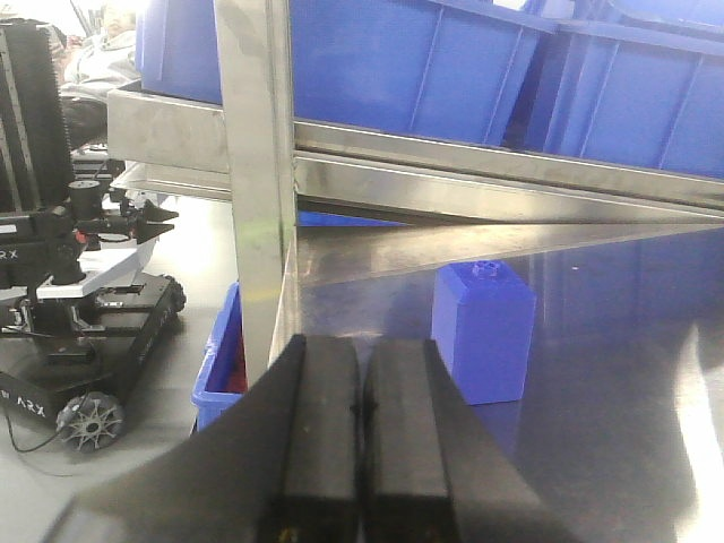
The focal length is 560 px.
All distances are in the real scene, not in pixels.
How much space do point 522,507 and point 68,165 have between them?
1.35 meters

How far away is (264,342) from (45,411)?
886mm

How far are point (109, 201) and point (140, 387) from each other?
52.6cm

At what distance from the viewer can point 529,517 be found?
64mm

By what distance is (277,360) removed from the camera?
101mm

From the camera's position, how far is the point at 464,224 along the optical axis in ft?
1.99

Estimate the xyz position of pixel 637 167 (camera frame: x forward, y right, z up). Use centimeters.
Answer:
(65.5, 33.8, 9.0)

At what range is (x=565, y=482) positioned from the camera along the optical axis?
0.27 metres

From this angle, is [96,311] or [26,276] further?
[96,311]

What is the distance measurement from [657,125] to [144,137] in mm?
572

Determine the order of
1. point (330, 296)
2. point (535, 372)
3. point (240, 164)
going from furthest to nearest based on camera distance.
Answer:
point (240, 164)
point (330, 296)
point (535, 372)

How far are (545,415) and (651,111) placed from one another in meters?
0.47

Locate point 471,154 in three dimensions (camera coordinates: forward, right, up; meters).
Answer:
(0.622, 0.138, 0.101)

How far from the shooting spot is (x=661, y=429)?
1.007 feet

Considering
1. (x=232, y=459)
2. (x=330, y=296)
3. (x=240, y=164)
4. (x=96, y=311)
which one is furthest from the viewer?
(x=96, y=311)

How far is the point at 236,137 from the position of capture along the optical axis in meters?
0.53

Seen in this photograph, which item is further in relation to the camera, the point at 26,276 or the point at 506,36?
the point at 26,276

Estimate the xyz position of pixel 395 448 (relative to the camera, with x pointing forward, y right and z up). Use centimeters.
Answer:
(7.8, 0.7, -2.8)

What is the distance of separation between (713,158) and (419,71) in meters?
0.36

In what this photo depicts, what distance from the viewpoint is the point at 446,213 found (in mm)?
601

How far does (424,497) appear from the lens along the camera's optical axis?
0.07 m

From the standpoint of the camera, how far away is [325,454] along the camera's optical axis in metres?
0.08

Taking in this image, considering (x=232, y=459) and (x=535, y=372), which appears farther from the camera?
(x=535, y=372)
